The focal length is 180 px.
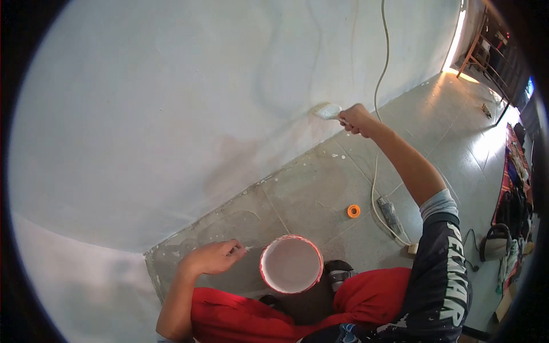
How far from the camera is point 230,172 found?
615 millimetres

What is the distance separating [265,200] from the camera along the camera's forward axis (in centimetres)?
72.5

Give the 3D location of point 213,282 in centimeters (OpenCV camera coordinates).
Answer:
(-28.2, 48.0, 62.6)

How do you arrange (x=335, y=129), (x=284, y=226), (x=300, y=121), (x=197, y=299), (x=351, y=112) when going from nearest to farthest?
(x=197, y=299) → (x=351, y=112) → (x=300, y=121) → (x=284, y=226) → (x=335, y=129)

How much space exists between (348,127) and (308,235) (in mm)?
426

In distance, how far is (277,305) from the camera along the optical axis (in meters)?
0.509

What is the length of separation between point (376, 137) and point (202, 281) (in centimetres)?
83.9

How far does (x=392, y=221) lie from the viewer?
1.872ft

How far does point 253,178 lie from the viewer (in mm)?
741

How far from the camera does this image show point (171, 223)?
26.01 inches

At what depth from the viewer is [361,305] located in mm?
211

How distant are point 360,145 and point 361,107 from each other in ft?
1.283

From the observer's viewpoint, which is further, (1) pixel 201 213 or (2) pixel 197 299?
(1) pixel 201 213

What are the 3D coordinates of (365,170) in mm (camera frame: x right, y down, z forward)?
(383, -14, 696)

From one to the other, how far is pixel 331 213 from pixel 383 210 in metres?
0.220

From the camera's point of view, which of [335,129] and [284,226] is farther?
[335,129]

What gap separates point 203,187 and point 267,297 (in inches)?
18.95

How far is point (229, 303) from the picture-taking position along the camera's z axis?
33.3 centimetres

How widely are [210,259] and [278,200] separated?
0.445 metres

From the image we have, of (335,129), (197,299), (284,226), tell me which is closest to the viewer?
(197,299)

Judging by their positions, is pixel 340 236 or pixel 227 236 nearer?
pixel 340 236

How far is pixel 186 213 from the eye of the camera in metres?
0.670

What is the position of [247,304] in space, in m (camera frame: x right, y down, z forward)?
(-0.083, 0.371, 0.391)
